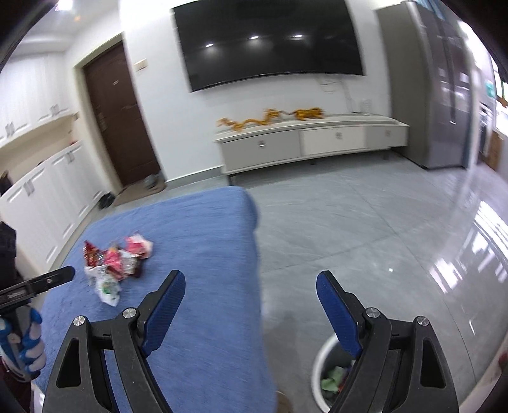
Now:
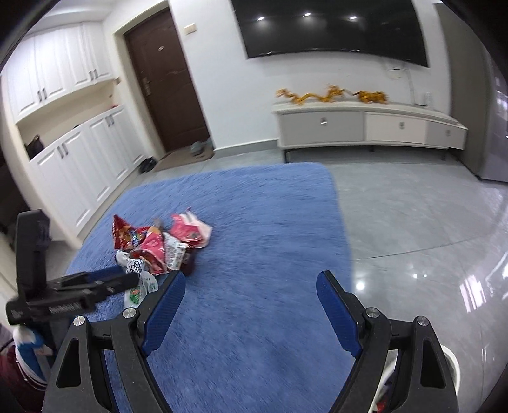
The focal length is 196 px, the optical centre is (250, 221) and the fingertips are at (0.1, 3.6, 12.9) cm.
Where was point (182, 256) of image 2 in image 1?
[135, 263]
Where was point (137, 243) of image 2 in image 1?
[103, 261]
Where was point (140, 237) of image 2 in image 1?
[104, 256]
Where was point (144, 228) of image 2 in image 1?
[107, 250]
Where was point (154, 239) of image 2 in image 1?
[114, 256]
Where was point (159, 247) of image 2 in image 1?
[118, 261]
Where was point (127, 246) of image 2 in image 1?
[96, 264]
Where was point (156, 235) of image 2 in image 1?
[114, 252]
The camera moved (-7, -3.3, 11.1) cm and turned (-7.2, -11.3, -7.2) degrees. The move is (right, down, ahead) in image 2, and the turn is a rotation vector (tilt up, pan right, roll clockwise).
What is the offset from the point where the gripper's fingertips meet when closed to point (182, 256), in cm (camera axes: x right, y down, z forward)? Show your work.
Match in image 1: (135, 263)
Lens distortion: too large to triangulate
Depth by eye: about 22.4 cm
Right of the camera: about -8.2 cm
Down from the camera: about 4.3 cm
Offset = (right, down, depth) - fingertips = (-8.2, 4.3, 22.4) - (0.1, 3.6, 12.9) = (-8.3, 0.7, 9.5) cm
Would closing now pinch that exact spot? no
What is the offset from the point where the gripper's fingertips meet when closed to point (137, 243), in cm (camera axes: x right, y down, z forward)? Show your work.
Match in image 1: (103, 261)
Lens distortion: too large to triangulate
Depth by eye: about 28.9 cm
Right of the camera: about -19.1 cm
Down from the camera: about 3.8 cm
Offset = (right, down, depth) - fingertips = (-19.1, 3.8, 28.9) - (0.1, 3.6, 12.9) = (-19.2, 0.2, 16.0) cm
Would closing now pinch that exact spot? no
